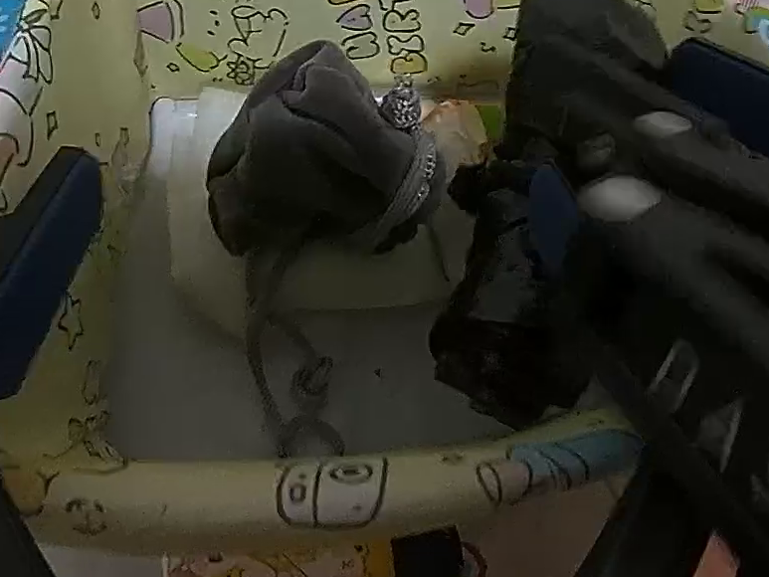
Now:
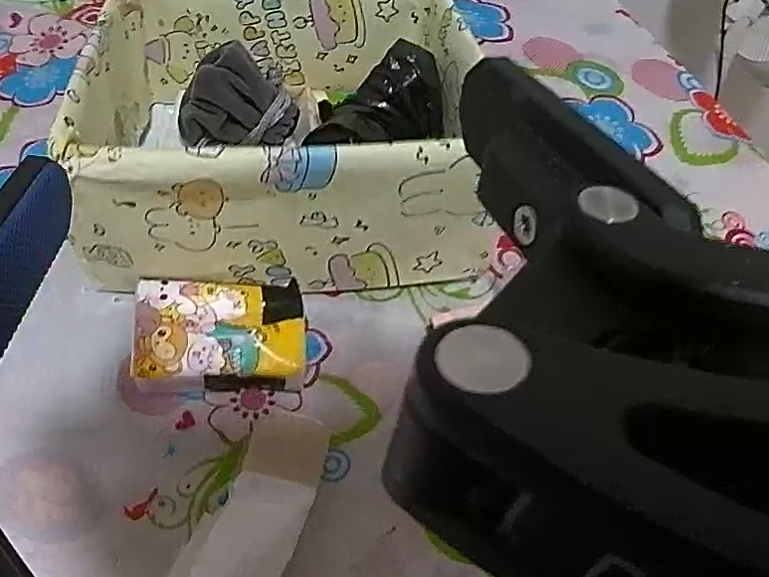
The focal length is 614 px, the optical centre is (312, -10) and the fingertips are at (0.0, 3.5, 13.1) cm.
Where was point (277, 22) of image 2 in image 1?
out of view
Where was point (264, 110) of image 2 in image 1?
[391, 194]
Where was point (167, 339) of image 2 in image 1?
out of view
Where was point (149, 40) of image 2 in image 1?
[144, 4]
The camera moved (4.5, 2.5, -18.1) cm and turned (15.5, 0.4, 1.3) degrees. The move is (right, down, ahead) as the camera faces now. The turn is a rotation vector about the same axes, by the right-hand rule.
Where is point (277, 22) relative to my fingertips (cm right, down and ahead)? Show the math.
Match in image 1: out of view, so can't triangulate
Depth ≈ 36.3 cm
Right of the camera = (x - centre x) · depth / focal length = (277 - 312) · 36.3 / 614 = -2.1 cm
Down from the camera = (y - centre y) · depth / focal length = (22 - (-10)) · 36.3 / 614 = 1.9 cm
Offset = (right, down, depth) - fingertips = (-2.1, 1.9, 36.3) - (0.0, 3.5, 13.1) = (-2.1, -1.6, 23.2) cm
Between the fingers? no
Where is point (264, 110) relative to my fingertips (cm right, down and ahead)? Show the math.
Match in image 1: (391, 194)
Lens distortion: small
Corrected for the turn = (391, 194) rotated by (-15.5, -0.4, -1.3) degrees = (405, 400)
Parallax in y = 400 - 110 = 290 px
Pixels from centre = 400 - (-10) = 410 px
Depth = (focal length · move down - pixels from centre · move ahead) / parallax = (614 · 2.5 - 410 · (-18.1)) / 290 = (1535 - (-7421)) / 290 = 8956 / 290 = 30.9 cm
Right of the camera ≈ -2.5 cm
Down from the camera ≈ 6.2 cm
Offset = (right, down, depth) - fingertips = (-2.5, 6.2, 30.9) - (0.0, 3.5, 13.1) = (-2.5, 2.7, 17.8) cm
Between the fingers? no
